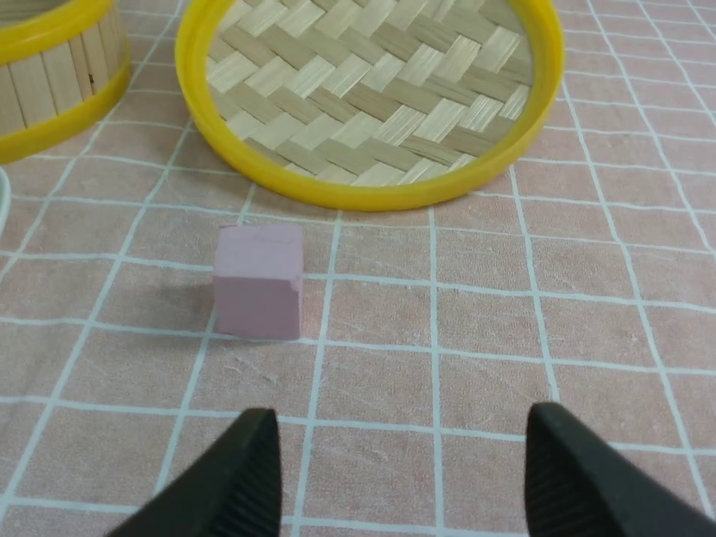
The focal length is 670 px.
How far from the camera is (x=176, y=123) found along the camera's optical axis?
41.0 cm

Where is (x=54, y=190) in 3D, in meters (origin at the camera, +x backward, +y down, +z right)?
(-0.356, -0.040, -0.157)

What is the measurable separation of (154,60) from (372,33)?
15.2 centimetres

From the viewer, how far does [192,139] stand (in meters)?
0.398

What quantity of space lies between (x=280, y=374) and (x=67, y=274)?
114 mm

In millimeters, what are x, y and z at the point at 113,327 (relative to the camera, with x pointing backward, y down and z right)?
(-288, 25, -103)

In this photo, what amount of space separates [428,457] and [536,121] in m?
0.200

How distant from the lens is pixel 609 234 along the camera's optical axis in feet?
1.148

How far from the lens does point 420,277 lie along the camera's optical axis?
320mm

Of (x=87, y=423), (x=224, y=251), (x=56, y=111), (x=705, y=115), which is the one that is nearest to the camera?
(x=87, y=423)

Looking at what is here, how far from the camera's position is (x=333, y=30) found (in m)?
0.450

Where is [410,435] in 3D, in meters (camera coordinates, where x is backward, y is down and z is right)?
(-0.253, 0.063, 0.020)

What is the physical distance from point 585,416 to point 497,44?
22.4cm

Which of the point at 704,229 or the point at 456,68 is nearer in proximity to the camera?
the point at 704,229

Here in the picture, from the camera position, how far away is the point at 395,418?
259 millimetres

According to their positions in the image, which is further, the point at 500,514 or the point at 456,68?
the point at 456,68

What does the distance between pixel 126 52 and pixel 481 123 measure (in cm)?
23.1

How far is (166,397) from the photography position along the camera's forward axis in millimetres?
262

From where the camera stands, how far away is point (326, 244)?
0.334m

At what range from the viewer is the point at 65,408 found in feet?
0.843

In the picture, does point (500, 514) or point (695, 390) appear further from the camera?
point (695, 390)

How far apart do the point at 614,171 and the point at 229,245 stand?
23.9cm

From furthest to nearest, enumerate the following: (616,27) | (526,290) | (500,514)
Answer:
(616,27) > (526,290) > (500,514)
